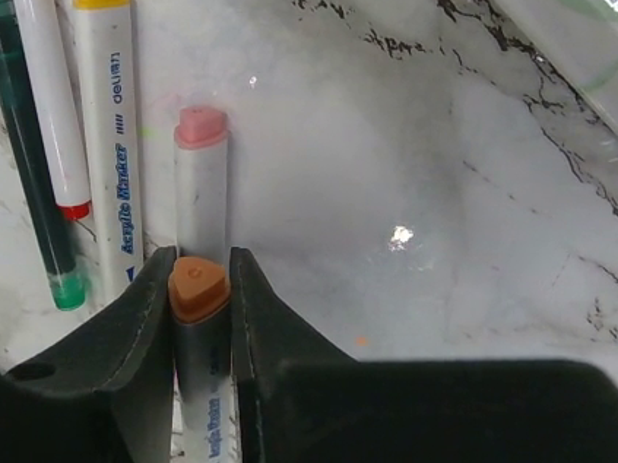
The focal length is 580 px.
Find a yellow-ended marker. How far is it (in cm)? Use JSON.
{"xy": [110, 124], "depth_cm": 13.8}
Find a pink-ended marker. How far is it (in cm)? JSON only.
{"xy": [199, 173], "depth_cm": 13.8}
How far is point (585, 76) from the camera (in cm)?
11.0
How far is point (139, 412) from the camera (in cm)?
8.0
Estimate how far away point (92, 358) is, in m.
0.08
